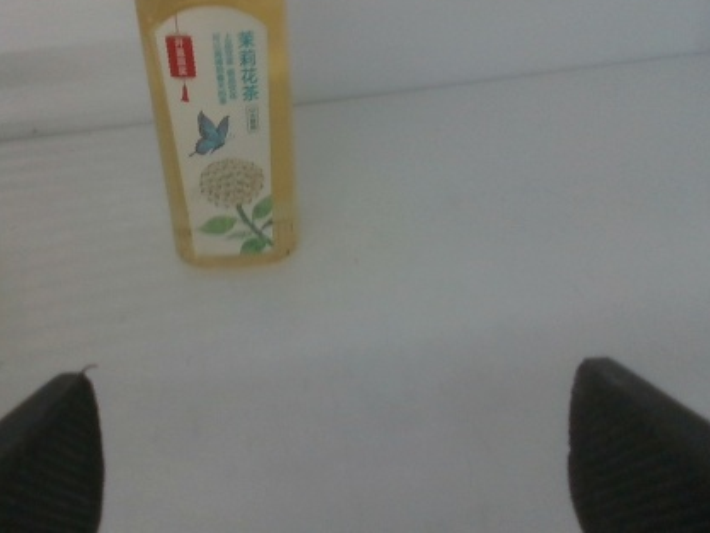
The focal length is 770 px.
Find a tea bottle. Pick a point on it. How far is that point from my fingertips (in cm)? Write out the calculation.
Where the fingertips would meet: pixel (339, 415), depth ≈ 11.9 cm
Tea bottle: pixel (223, 108), depth ≈ 31.1 cm
Forward = object depth - fingertip depth = 31.1 - 11.9 = 19.2 cm
Right of the fingertips ≈ -4.1 cm
Down from the fingertips ≈ -7.8 cm
Distance = sqrt(forward^2 + right^2 + down^2) = sqrt(19.2^2 + (-4.1)^2 + (-7.8)^2) = 21.1 cm
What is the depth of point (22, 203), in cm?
42.6
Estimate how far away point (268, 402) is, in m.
0.299
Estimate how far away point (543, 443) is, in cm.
27.8
